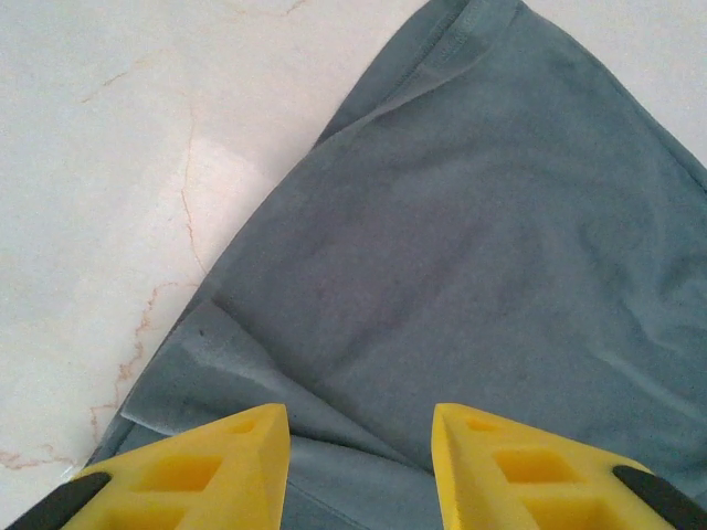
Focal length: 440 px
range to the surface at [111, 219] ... 7.9 in
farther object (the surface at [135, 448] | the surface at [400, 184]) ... The surface at [400, 184]
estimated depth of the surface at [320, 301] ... 8.6 in
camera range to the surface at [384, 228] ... 9.0 in
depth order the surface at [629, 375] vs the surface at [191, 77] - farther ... The surface at [629, 375]
